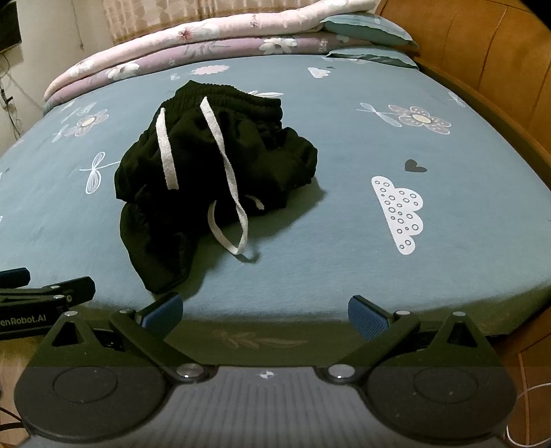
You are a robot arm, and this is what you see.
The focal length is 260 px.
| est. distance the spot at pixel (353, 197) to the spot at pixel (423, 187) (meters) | 0.123 |
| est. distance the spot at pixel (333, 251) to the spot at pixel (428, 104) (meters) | 0.615 |
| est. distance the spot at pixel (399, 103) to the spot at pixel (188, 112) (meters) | 0.577 |
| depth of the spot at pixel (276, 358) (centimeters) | 21.1 |
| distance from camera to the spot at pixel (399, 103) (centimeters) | 54.0 |
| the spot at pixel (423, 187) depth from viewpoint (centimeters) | 32.9 |
